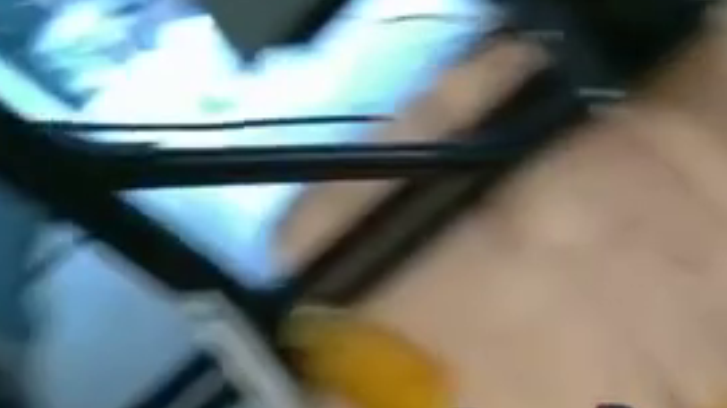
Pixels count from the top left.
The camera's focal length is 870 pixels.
**How far off is the point at (371, 22) from whoever took this picture?**
The depth is 967 mm.

**Camera distance of the point at (446, 248)?**
Somewhere near 675 mm.

**Camera-to-point at (108, 194) range?**
Roughly 596 mm from the viewpoint.

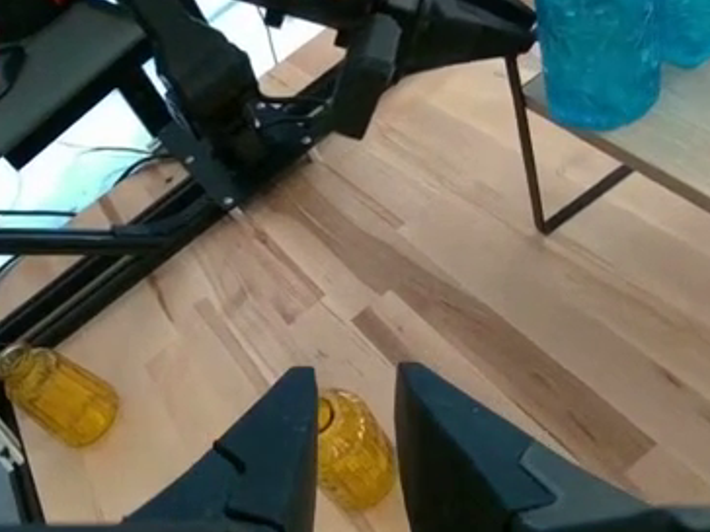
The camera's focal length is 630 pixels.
**How far off is the point at (274, 406) from whoever took this picture?**
The depth is 87 mm.

**Camera distance of the point at (49, 180)?**
Somewhere near 884 mm.

**Camera-to-point at (4, 423) range?**
Roughly 586 mm from the viewpoint.

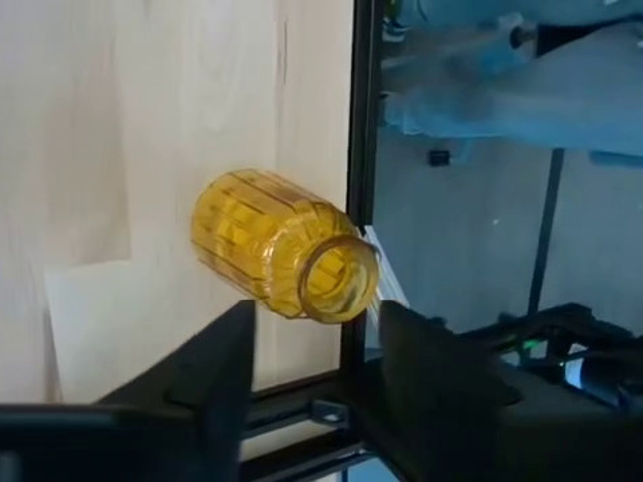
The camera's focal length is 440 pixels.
**How far off is the point at (217, 130) from whoever took this picture?**
The depth is 241 mm.

**Camera distance of the point at (231, 87)?**
Somewhere near 239 mm.

**Camera-to-point at (73, 181) range?**
Roughly 208 mm from the viewpoint.

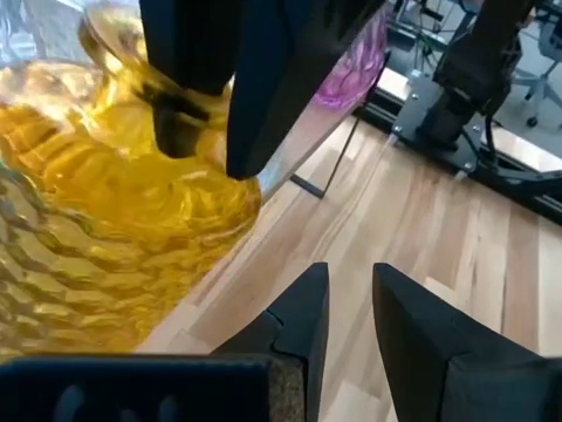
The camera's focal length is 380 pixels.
**How far off is the point at (350, 267) from whoever took this picture?**
The depth is 375 mm.

**Camera distance of the point at (100, 328)?**
Somewhere near 107 mm.

**Camera-to-point at (168, 42) range?**
Roughly 84 mm from the viewpoint.

